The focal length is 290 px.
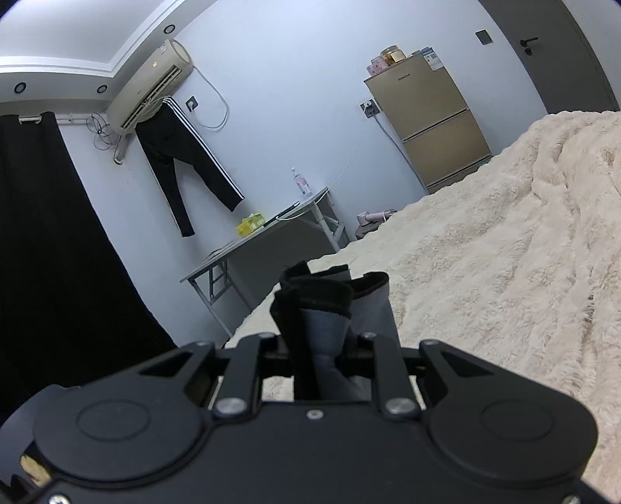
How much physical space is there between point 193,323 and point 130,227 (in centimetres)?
90.5

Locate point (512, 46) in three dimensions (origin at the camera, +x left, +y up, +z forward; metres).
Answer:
(-1.184, 1.282, 1.085)

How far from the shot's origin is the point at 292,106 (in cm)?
156.8

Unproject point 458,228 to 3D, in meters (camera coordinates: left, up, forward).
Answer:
(-0.285, 0.060, 0.534)

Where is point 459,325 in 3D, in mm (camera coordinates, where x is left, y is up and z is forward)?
(-182, -86, 332)

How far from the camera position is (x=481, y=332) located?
0.972 ft

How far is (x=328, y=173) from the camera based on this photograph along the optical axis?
1.665 m

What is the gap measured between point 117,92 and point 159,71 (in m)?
0.577

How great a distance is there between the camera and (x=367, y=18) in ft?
4.161

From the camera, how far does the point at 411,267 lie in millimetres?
527

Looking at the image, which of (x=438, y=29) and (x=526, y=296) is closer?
(x=526, y=296)

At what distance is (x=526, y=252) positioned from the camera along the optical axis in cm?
35.8

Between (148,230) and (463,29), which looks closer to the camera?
(463,29)

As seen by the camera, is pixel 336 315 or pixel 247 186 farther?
pixel 247 186

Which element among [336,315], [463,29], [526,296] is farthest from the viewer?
[463,29]

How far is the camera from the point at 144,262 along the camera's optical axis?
1894 millimetres

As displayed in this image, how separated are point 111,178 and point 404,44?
2.302 meters

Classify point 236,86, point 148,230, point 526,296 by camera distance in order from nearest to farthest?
point 526,296
point 236,86
point 148,230

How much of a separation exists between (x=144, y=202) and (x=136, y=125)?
0.644 m

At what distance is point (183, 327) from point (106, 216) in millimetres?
1031

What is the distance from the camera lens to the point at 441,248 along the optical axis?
1.702 ft

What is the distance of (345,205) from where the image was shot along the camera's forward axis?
171.1 cm

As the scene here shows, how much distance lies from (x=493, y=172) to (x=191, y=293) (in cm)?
219.7
